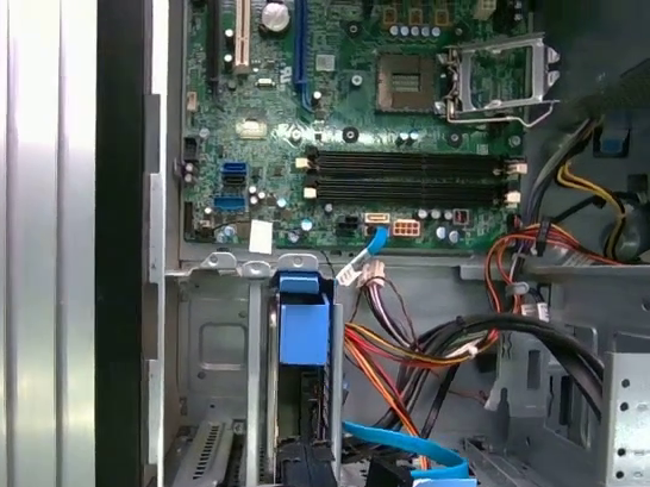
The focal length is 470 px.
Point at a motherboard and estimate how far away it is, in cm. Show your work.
Pixel: (329, 131)
Edge pixels: (184, 121), (522, 126)
Apparent size = sqrt((522 - 184)^2 + (126 - 121)^2) = 338 px
True size: about 24.3 cm
Depth = focal length * true size / apparent size = 470 * 24.3 / 338 = 33.8 cm
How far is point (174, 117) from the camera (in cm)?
31.5
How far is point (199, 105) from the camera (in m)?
0.336
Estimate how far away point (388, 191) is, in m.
0.335
